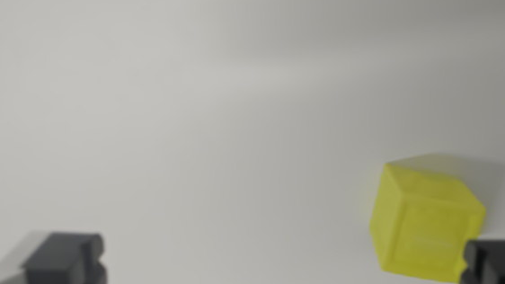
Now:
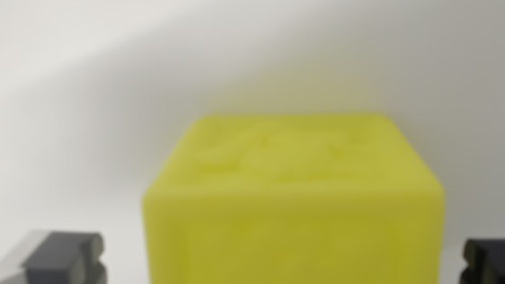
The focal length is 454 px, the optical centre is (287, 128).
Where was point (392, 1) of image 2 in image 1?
[469, 136]
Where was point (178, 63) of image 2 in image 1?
[383, 142]
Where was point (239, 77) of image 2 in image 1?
[405, 152]
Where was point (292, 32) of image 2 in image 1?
[430, 139]
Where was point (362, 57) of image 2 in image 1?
[453, 154]
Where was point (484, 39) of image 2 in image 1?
[500, 156]
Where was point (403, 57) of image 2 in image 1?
[469, 156]
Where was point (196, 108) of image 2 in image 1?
[385, 159]
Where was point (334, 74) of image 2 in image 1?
[441, 157]
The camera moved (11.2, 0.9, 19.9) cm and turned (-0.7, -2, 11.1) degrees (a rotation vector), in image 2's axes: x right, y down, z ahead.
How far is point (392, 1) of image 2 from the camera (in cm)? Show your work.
In image 1: (469, 136)
Lens distortion: small
With the camera's turn undone = (469, 136) rotated by (0.7, 2, -11.1) degrees = (485, 93)
Disparity in x = 485 - 392 = 93 px
Pixels from centre = 485 - 287 = 198 px
Depth = (focal length * move right - pixels from centre * move ahead) / disparity = (454 * 11.2 - 198 * 19.9) / 93 = (5084.8 - 3940.2) / 93 = 1144.6 / 93 = 12.3 cm
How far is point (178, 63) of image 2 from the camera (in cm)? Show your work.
In image 1: (383, 142)
Lens distortion: small
With the camera's turn undone = (383, 142) rotated by (0.7, 2, -11.1) degrees = (400, 116)
Disparity in x = 400 - 178 = 222 px
Pixels from centre = 400 - 287 = 113 px
Depth = (focal length * move right - pixels from centre * move ahead) / disparity = (454 * 11.2 - 113 * 19.9) / 222 = (5084.8 - 2248.7) / 222 = 2836.1 / 222 = 12.8 cm
